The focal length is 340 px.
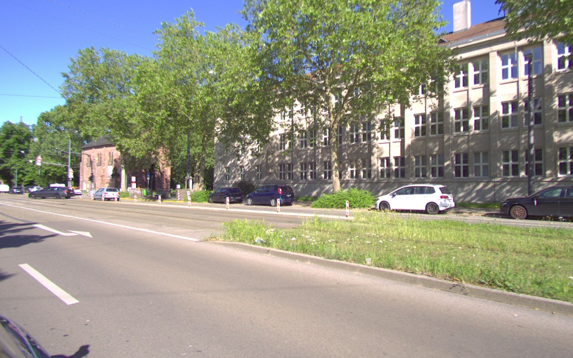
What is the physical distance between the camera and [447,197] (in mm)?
17235

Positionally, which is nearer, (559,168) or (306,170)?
(559,168)

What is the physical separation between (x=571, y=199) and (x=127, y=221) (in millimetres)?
17885

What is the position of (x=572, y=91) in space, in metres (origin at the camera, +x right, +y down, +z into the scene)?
(19.01, -5.64, 21.84)

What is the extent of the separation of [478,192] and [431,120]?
22.9 feet

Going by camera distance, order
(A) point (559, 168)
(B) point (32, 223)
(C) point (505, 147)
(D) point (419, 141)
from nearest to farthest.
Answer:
1. (B) point (32, 223)
2. (A) point (559, 168)
3. (C) point (505, 147)
4. (D) point (419, 141)

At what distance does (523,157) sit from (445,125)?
5.92 meters

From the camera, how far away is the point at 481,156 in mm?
25461

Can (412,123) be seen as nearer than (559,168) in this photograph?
No

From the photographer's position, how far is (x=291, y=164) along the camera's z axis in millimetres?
38929

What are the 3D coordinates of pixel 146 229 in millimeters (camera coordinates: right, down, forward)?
(-4371, 1531, 10646)

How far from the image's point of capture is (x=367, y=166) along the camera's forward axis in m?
32.2

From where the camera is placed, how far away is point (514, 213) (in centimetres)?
1504

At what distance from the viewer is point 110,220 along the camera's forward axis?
1365 cm

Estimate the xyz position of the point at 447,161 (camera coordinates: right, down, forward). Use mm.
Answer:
(12996, -1383, 26754)

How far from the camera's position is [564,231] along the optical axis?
878cm

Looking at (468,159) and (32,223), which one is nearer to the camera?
(32,223)

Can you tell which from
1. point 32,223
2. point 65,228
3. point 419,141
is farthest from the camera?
point 419,141

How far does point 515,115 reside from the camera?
2436cm

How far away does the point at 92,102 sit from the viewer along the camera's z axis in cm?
4512

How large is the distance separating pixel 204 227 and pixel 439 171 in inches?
1128

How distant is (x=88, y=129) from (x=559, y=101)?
47.2 meters

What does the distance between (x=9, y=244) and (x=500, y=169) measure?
27.8 metres
